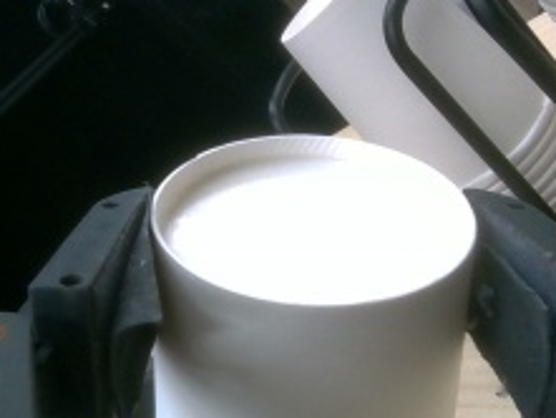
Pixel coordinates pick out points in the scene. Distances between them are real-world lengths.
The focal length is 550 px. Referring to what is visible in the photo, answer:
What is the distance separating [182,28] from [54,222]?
24.94 inches

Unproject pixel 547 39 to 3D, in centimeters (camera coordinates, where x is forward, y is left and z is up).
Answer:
(35.8, -17.5, 11.1)

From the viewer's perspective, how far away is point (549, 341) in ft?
0.248

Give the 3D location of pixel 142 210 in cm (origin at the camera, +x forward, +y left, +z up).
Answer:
(9.2, 2.3, 0.0)

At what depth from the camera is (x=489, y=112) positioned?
7.98 inches

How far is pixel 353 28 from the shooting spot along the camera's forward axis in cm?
19.3

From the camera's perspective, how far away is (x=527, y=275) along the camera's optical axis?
8.2 cm

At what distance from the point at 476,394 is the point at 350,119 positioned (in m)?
0.120

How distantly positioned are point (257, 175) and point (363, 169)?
0.023m

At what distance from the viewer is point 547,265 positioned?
7.7cm

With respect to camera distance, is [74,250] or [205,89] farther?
[205,89]

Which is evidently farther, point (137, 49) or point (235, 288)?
point (137, 49)

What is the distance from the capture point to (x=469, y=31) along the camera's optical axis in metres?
0.205

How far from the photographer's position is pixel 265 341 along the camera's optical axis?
7.5 cm

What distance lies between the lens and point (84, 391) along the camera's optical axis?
0.070 m

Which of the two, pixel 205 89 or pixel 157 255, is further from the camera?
pixel 205 89

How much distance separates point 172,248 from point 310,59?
14.5cm

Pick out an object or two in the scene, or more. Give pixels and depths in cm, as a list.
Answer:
- cup (308,303): 7.2 cm
